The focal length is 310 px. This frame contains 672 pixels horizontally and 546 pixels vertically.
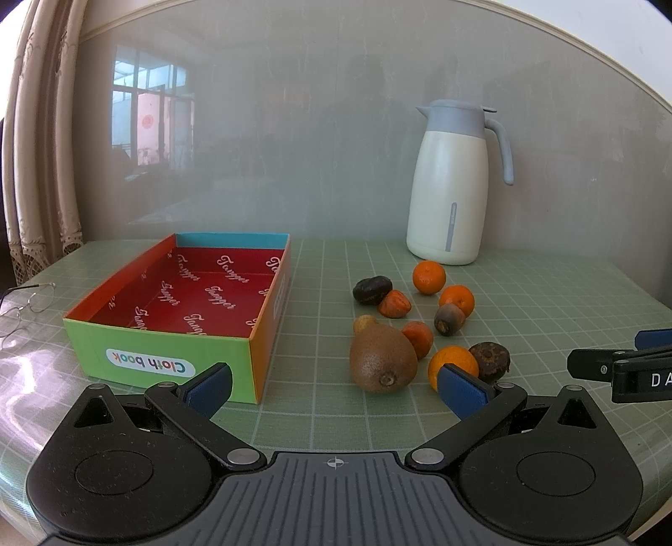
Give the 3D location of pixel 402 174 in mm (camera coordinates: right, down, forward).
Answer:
(123, -218, 556)

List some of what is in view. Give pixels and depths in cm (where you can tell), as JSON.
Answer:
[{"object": "dark wrinkled fruit", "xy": [489, 357], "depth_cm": 23.4}, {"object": "brown kiwi", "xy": [383, 363], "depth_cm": 21.1}, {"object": "empty cardboard box", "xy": [168, 349], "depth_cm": 18.6}, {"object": "curtain", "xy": [38, 168]}]

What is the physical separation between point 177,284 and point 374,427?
308mm

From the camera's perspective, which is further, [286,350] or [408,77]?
[408,77]

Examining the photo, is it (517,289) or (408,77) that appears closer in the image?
(517,289)

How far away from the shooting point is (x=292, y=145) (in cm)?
53.5

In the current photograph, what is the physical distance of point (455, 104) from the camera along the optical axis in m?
0.40

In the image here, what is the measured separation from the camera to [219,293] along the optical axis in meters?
0.36

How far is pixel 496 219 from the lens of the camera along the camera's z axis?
22.96 inches

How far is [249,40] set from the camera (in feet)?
1.45

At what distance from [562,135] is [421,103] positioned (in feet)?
1.12

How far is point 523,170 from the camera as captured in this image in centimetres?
54.0

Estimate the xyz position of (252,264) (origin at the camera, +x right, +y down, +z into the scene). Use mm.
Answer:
(-114, -35, 412)

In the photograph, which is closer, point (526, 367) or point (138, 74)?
point (526, 367)

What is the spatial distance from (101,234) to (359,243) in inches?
23.90

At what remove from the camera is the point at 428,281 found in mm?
374

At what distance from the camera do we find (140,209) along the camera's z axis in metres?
0.57

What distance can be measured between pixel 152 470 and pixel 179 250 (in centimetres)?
40.4
